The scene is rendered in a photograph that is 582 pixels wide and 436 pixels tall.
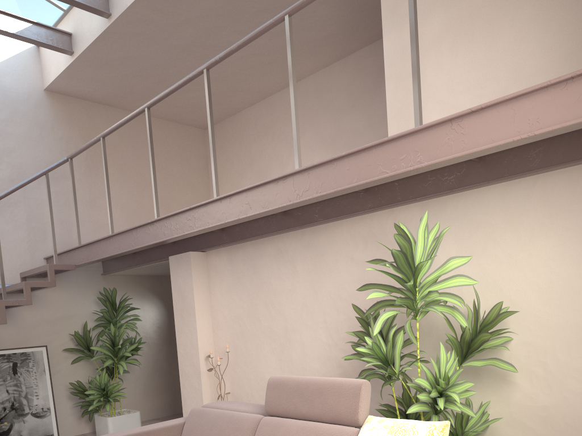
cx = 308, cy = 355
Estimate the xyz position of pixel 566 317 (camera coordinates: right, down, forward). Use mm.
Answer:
(1450, -213, 2896)

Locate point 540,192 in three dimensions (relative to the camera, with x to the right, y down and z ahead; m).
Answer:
(1.32, -0.92, 2.92)

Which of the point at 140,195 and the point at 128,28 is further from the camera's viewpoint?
the point at 140,195

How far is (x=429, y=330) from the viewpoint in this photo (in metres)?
3.51

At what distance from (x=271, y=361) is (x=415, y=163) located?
7.98ft

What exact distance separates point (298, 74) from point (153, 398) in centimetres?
467

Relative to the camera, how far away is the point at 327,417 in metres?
2.95

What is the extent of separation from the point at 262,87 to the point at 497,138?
5089 millimetres

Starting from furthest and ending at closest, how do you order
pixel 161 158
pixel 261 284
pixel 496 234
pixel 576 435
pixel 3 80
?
1. pixel 161 158
2. pixel 3 80
3. pixel 261 284
4. pixel 496 234
5. pixel 576 435

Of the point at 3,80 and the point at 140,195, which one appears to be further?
the point at 140,195

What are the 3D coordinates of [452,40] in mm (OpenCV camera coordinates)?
(916, -2014, 3285)

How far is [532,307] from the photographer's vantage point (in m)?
3.02

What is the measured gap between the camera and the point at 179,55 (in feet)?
18.6

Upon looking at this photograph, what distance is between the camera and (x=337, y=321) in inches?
160

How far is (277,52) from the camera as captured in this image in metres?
5.74

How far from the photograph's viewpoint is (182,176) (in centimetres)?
763

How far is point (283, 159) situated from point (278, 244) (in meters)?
2.89

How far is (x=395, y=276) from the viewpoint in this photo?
2833 millimetres

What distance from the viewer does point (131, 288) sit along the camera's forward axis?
23.2 ft

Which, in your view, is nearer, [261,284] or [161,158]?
[261,284]

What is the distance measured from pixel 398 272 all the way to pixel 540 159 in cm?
106

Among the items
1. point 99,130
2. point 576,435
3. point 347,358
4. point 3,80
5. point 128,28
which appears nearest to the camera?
point 576,435

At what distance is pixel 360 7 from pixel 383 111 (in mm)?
1025
